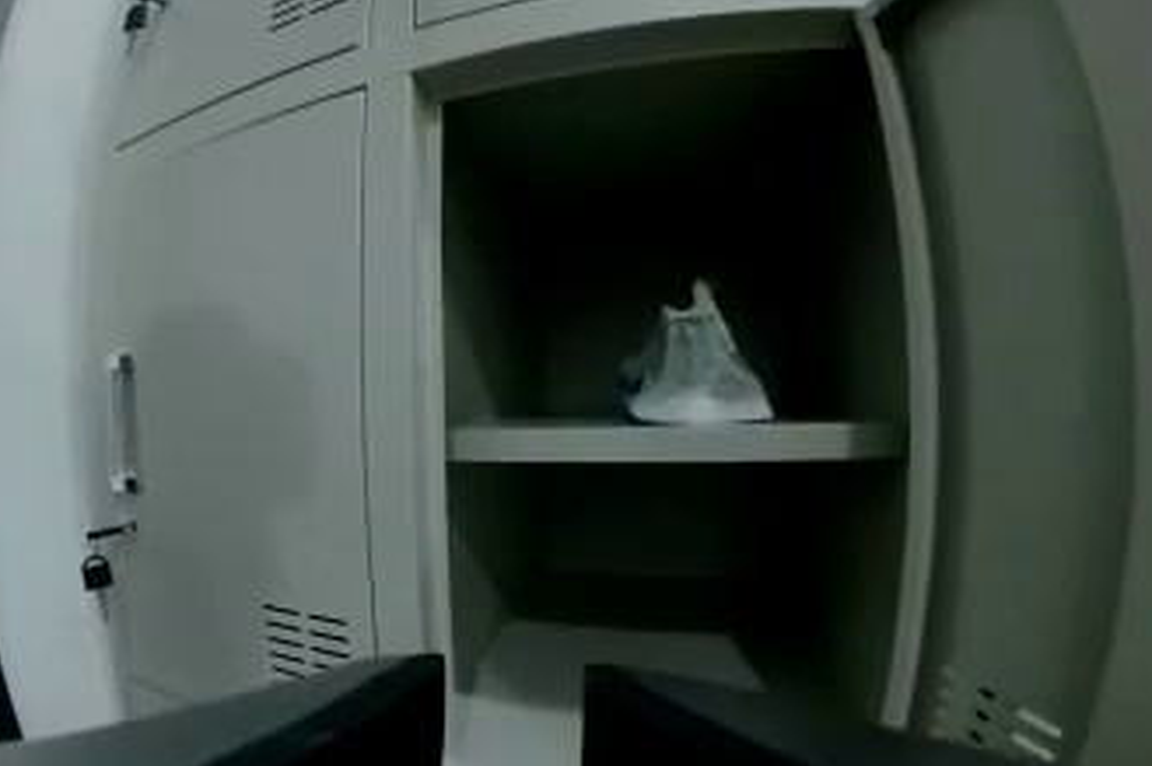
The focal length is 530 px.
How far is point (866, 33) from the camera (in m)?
0.202
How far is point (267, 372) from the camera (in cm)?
30.9
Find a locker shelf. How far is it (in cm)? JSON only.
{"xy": [670, 442], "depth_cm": 29.5}
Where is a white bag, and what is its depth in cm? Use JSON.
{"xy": [698, 365], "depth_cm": 32.4}
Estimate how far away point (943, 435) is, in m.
0.203
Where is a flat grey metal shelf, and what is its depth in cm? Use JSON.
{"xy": [565, 442], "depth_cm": 31.2}
